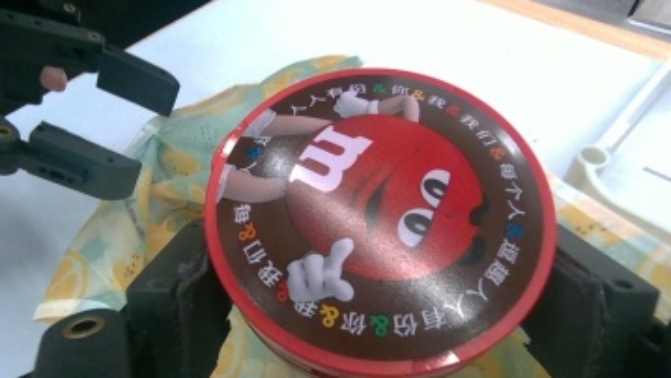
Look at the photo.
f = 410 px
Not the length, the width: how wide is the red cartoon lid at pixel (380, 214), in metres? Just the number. 0.053
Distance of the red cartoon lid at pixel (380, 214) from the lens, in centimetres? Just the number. 6.3
